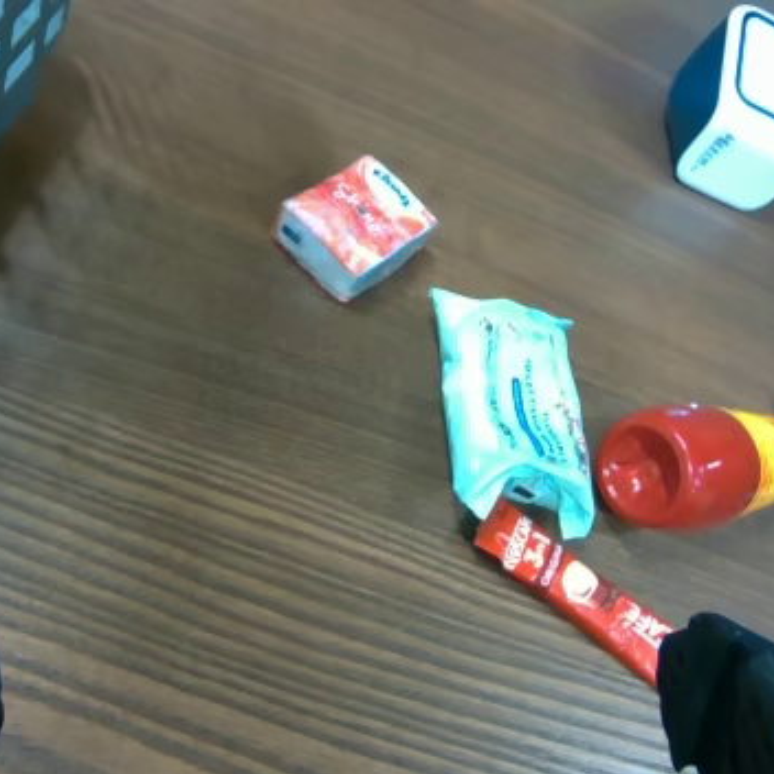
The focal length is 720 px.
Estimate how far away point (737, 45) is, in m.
0.520
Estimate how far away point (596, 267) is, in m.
0.458
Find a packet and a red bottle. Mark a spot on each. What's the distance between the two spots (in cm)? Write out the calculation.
Packet: pixel (517, 440), depth: about 31.2 cm
Red bottle: pixel (698, 462), depth: about 31.9 cm
Difference in the image plane: about 8.4 cm
Depth difference = 31.9 - 31.2 = 0.7 cm
Distance = sqrt(difference in the image plane^2 + depth difference^2) = sqrt(8.4^2 + 0.7^2) = 8.4 cm
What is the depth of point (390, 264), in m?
0.365
